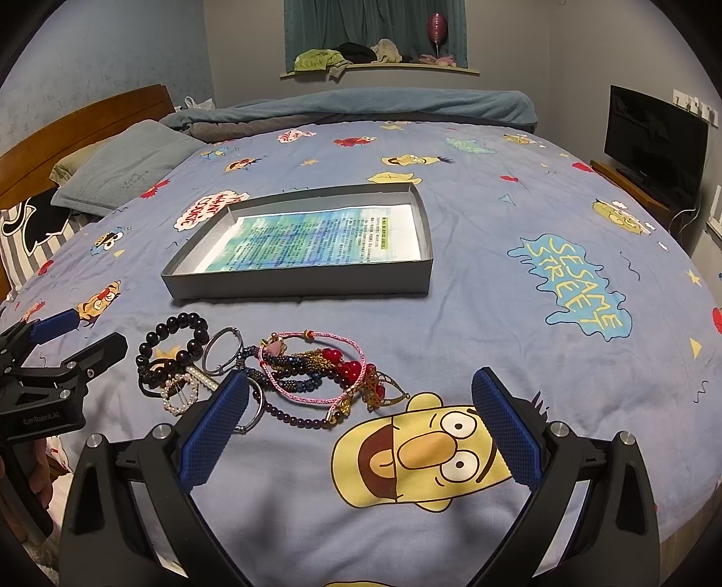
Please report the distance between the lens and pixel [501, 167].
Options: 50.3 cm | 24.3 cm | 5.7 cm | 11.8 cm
50.3 cm
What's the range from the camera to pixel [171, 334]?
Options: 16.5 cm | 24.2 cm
24.2 cm
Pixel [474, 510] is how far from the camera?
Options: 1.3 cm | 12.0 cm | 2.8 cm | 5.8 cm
12.0 cm
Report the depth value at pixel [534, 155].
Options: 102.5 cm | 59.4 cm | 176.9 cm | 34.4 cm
59.4 cm
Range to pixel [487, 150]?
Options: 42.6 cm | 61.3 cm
61.3 cm
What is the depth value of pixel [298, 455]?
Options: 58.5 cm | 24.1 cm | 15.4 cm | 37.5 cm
15.4 cm
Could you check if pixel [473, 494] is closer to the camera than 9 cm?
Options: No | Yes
No
